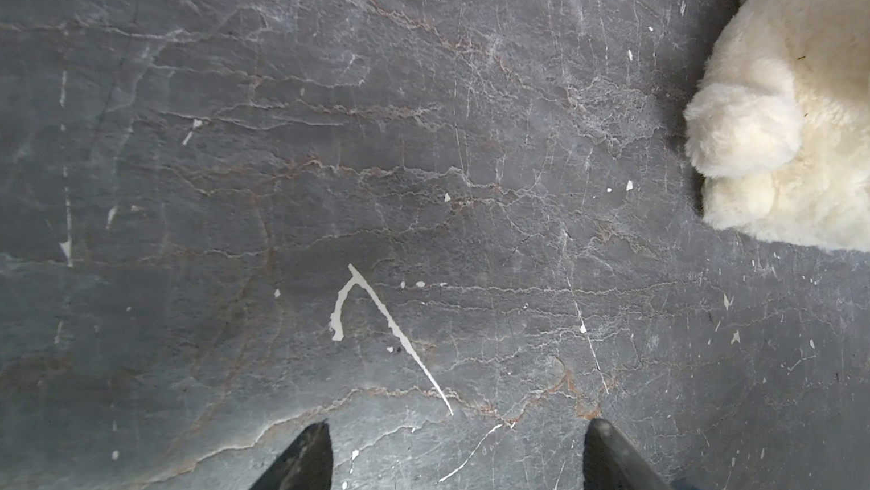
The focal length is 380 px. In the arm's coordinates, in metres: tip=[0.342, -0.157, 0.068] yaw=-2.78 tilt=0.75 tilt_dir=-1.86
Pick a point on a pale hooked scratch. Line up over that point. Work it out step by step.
Pale hooked scratch: pixel (357, 279)
Spot straight below the gripper: (386, 390)
Offset right in the picture ~ -0.012 m
Offset up in the picture ~ 0.039 m
Picture right, in the arm's axes = (cos(yaw), sin(yaw)) = (cos(-2.78), sin(-2.78)) = (-0.935, -0.354)
Picture up, in the arm's axes = (-sin(yaw), cos(yaw)) = (0.354, -0.935)
Move = offset right * picture right + offset up * picture up = -0.012 * (-0.935, -0.354) + 0.039 * (0.354, -0.935) = (0.025, -0.032) m
New position = tip + move = (0.342, -0.157) + (0.025, -0.032) = (0.367, -0.189) m
Distance to move = sqrt(0.025**2 + (-0.032)**2) = 0.041 m
Lined up already (within 0.02 m)? 0.041 >= 0.02, so no
